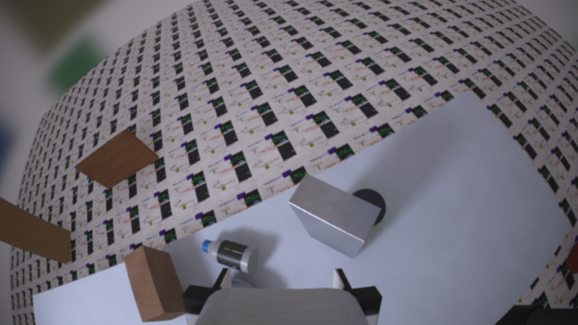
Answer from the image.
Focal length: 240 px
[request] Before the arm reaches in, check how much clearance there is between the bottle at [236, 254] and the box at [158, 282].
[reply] about 0.110 meters
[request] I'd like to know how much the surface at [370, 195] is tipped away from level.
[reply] about 1°
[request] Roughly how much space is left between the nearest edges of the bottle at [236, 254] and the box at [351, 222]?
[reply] about 0.114 meters
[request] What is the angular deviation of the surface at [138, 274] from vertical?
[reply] about 90°
